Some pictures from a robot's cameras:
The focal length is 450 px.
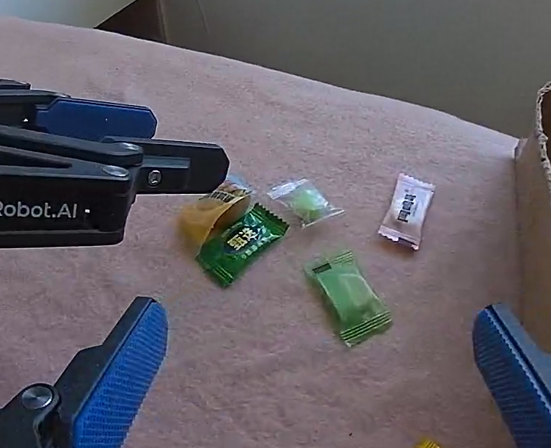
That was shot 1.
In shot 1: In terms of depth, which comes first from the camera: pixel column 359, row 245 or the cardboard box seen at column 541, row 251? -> the cardboard box seen at column 541, row 251
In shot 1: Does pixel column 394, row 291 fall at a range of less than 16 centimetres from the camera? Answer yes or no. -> no
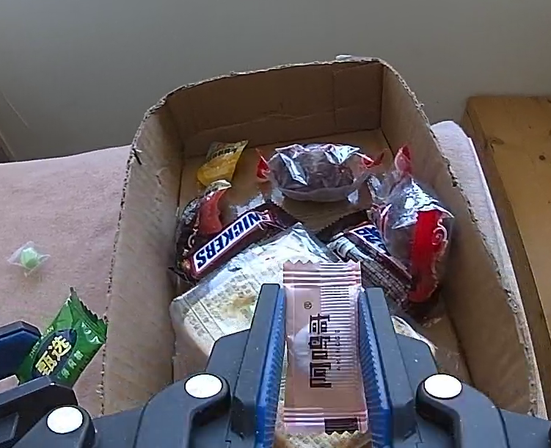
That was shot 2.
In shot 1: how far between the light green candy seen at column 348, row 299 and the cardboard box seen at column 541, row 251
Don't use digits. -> nine centimetres
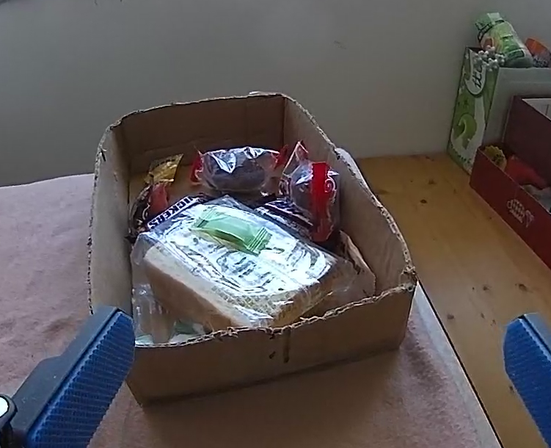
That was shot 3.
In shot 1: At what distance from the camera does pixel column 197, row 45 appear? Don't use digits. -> eighty-three centimetres
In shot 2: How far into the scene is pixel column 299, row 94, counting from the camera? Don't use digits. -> thirty-two centimetres
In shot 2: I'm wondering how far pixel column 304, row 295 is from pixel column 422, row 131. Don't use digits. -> sixteen centimetres
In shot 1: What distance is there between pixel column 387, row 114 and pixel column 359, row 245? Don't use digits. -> eleven centimetres
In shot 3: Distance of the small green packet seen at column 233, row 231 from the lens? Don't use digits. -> twenty-eight centimetres
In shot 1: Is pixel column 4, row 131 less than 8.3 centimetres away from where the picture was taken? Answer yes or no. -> no
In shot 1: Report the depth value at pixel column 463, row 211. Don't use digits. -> twenty-four centimetres
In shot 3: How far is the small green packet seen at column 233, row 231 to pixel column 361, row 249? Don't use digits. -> nine centimetres
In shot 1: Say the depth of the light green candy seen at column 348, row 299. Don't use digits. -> twenty-one centimetres
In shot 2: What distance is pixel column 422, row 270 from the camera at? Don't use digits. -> twenty-one centimetres
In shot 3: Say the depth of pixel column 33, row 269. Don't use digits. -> thirty-three centimetres
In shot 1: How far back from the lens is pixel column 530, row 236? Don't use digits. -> twenty centimetres
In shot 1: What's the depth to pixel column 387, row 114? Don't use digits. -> twenty-nine centimetres
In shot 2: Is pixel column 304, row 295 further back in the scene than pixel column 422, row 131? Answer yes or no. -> no
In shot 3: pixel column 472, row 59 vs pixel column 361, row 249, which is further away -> pixel column 472, row 59
